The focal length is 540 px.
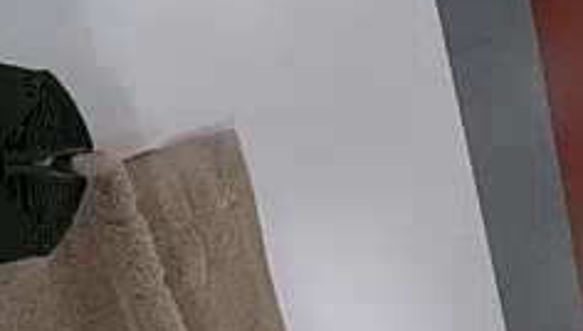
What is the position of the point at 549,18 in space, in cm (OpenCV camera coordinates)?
(92.8, -53.1, 196.8)

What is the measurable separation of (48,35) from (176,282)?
0.123 m

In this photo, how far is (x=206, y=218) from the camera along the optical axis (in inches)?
10.20

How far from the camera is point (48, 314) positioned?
0.215 m

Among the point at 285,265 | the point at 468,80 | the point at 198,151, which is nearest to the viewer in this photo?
the point at 198,151

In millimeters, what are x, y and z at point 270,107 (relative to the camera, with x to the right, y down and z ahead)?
(-12, -31, 288)

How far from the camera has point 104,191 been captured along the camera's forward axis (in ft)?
0.708

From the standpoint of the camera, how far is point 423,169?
14.22 inches

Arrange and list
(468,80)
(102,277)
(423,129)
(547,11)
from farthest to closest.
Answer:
(547,11) → (468,80) → (423,129) → (102,277)

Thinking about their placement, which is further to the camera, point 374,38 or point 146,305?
point 374,38

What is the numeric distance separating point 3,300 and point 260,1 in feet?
0.612

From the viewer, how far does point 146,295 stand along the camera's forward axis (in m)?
0.225

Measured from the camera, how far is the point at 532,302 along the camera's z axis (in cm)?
194.6

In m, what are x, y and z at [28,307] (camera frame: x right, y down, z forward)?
(-0.106, 0.057, 0.210)

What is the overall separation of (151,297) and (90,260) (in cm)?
3.0

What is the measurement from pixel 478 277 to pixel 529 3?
1.757m

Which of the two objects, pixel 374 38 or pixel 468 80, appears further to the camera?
pixel 468 80

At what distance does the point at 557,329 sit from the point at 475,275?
1.940m

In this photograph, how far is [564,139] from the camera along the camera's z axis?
205.4 centimetres

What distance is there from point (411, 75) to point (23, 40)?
9.13 inches

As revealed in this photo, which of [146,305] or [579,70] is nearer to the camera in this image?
[146,305]

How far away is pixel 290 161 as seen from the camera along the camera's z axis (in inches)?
11.67

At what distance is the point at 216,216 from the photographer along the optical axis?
263mm
